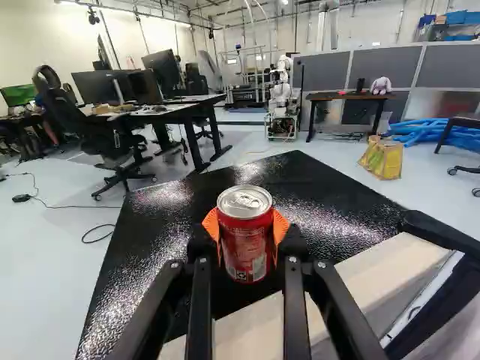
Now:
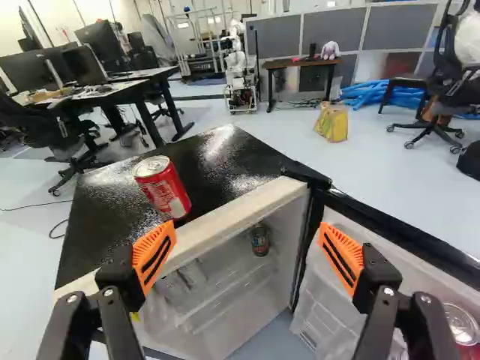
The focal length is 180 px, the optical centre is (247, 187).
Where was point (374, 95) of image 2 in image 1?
[428, 133]
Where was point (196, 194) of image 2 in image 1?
hidden
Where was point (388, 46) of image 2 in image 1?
[444, 85]
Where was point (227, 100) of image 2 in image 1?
[266, 127]
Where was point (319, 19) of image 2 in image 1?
[369, 56]
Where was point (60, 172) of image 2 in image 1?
[105, 179]
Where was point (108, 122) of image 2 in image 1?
[156, 138]
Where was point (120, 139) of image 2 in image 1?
[163, 155]
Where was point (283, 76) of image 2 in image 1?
[325, 108]
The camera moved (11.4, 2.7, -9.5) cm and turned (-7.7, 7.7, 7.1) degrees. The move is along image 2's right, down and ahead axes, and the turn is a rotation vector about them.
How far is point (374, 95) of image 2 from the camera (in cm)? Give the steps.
Match in image 1: (428, 133)
Lens distortion: too large to triangulate
Depth by eye ≈ 266.0 cm
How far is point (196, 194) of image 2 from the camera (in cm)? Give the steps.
Match in image 1: hidden, so can't triangulate
Depth by eye ≈ 36.7 cm
